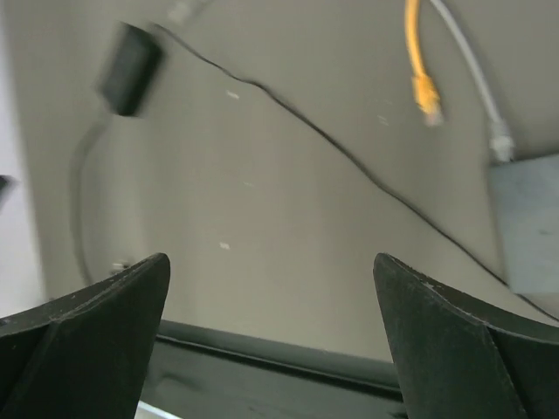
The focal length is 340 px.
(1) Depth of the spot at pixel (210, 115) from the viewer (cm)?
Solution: Maybe 41.9 cm.
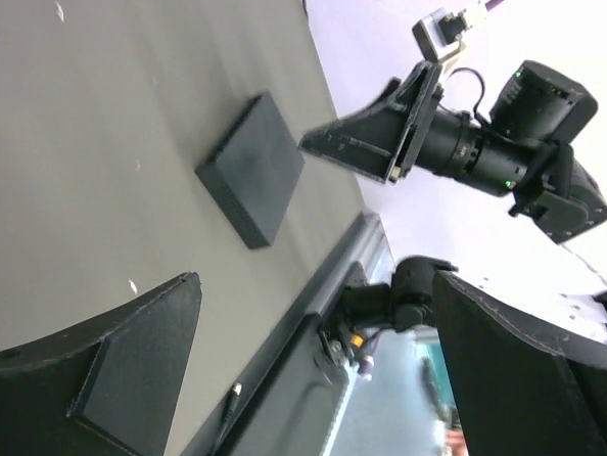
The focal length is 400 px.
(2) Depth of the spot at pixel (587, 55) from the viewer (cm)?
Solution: Maybe 62.0 cm.
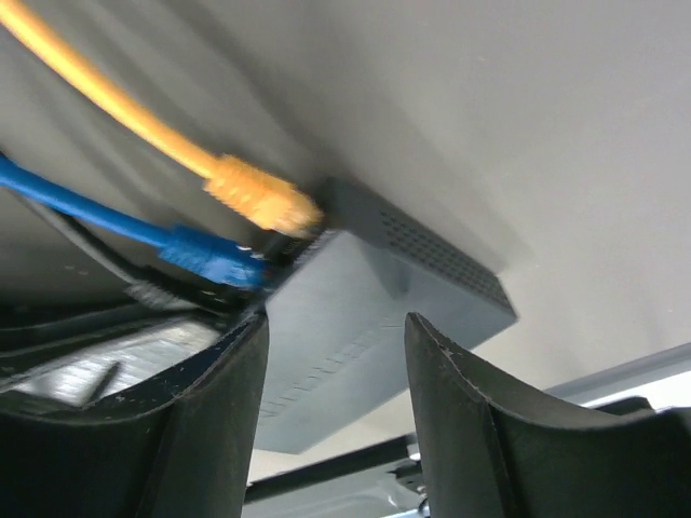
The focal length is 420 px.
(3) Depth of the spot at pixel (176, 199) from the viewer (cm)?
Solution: Maybe 15.7 cm.
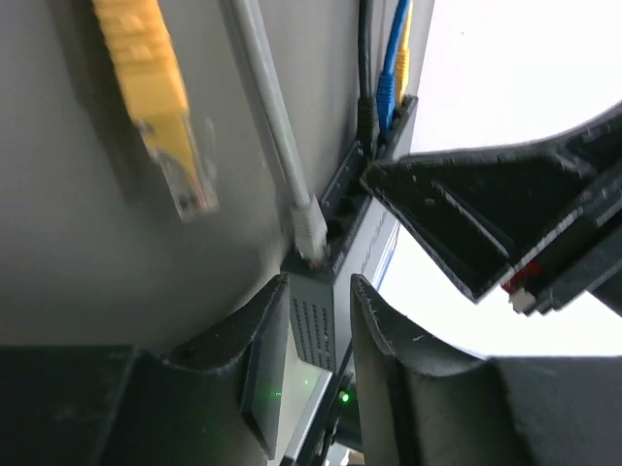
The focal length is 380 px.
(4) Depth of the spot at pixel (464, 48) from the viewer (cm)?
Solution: Maybe 43.4 cm.
